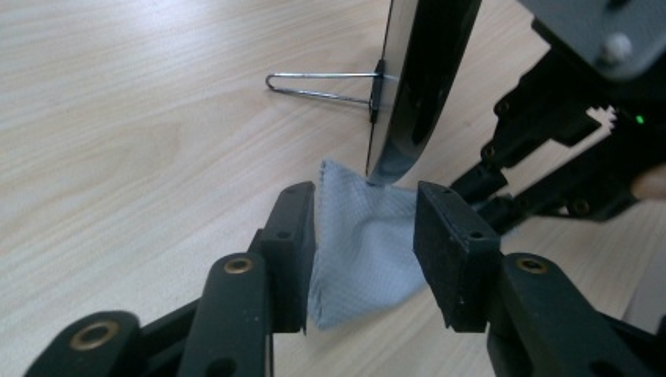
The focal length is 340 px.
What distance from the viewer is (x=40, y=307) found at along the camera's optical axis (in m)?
0.143

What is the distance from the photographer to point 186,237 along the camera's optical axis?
170 mm

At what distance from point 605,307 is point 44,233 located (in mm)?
307

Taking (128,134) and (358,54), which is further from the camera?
(358,54)

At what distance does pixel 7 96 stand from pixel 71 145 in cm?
4.6

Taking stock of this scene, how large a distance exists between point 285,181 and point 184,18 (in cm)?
14.5

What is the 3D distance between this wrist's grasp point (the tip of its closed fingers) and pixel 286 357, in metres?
0.087

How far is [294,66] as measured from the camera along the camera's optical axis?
240 millimetres

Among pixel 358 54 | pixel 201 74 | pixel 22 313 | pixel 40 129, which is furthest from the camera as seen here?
pixel 358 54

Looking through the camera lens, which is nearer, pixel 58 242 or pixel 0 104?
pixel 58 242

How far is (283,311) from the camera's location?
0.076 metres

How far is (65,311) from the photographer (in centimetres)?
14.4

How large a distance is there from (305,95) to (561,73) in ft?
0.475

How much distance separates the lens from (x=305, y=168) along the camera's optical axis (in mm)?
203

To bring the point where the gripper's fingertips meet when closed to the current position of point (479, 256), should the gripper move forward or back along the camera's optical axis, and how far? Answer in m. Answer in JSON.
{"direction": "back", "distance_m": 0.044}

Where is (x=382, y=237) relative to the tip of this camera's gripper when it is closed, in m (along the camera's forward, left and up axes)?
(0.072, -0.017, -0.019)

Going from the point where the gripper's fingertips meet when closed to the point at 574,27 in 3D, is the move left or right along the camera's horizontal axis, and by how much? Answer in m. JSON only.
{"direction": "right", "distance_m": 0.065}

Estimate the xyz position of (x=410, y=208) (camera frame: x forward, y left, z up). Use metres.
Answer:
(0.205, -0.047, -0.012)

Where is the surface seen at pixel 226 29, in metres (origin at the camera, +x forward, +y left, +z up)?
(0.243, 0.076, 0.114)

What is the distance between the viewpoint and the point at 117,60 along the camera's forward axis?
0.686 feet

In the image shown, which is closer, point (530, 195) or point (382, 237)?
point (530, 195)

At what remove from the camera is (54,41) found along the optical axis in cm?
20.5

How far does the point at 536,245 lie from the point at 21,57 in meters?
0.328

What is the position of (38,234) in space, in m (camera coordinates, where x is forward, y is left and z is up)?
(0.156, 0.136, -0.021)

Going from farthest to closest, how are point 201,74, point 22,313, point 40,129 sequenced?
point 201,74
point 40,129
point 22,313

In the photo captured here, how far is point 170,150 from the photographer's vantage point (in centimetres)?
18.9

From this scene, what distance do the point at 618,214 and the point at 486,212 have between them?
0.050 meters
